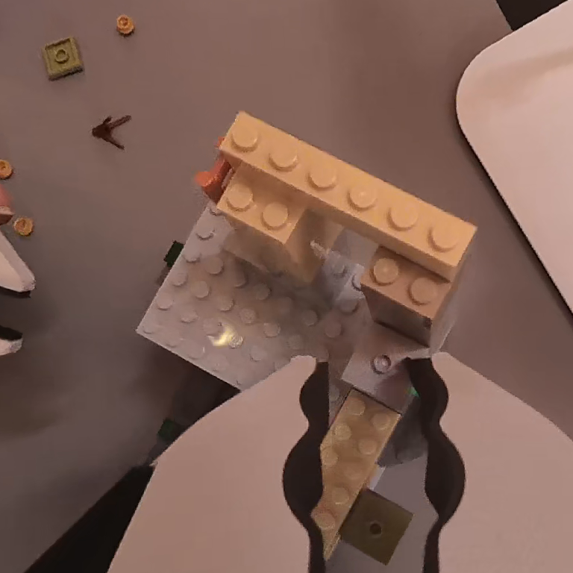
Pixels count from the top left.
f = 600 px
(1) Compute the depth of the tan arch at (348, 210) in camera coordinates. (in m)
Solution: approximately 0.110 m
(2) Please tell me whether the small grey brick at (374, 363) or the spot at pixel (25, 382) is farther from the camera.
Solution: the spot at pixel (25, 382)
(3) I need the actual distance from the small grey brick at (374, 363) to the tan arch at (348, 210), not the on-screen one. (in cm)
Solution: approximately 4.6 cm
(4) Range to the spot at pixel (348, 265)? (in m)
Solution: approximately 0.176 m
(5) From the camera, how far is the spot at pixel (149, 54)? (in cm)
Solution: approximately 32.8 cm
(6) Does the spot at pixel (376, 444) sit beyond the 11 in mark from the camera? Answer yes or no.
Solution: no
